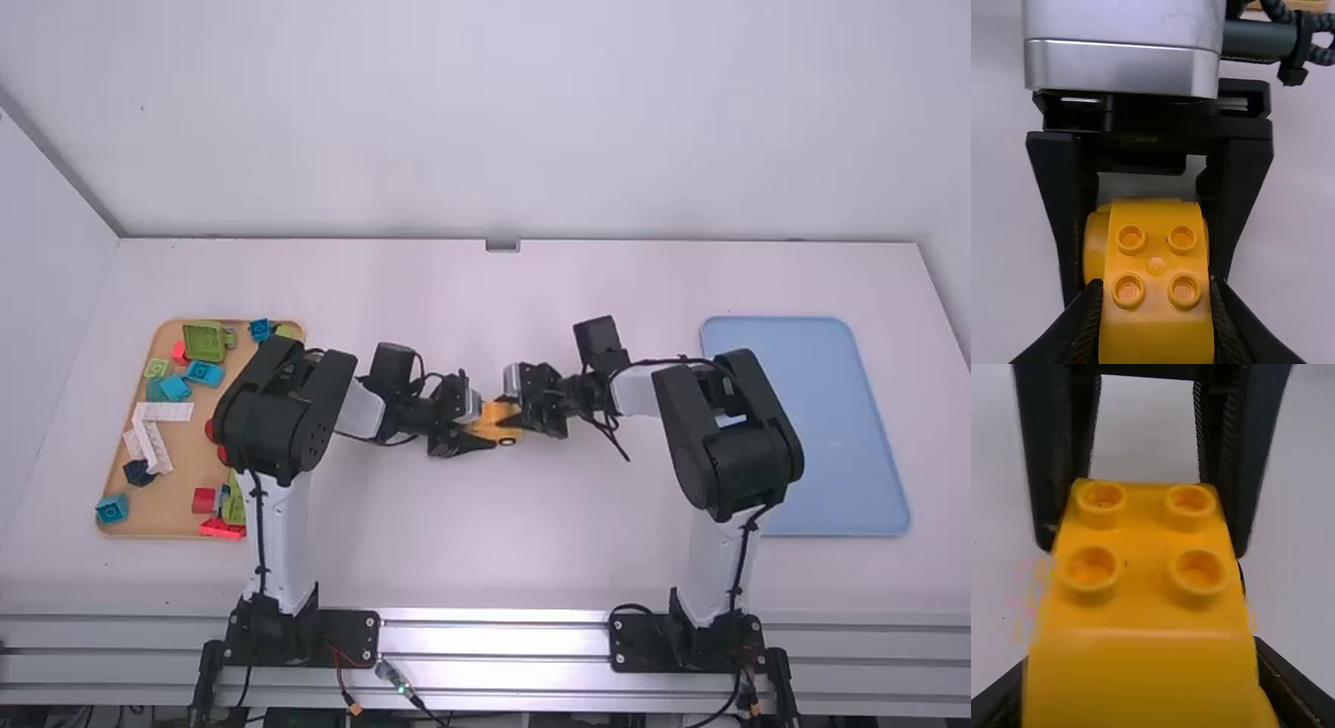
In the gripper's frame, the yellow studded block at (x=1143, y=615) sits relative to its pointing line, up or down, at 4.5cm up.
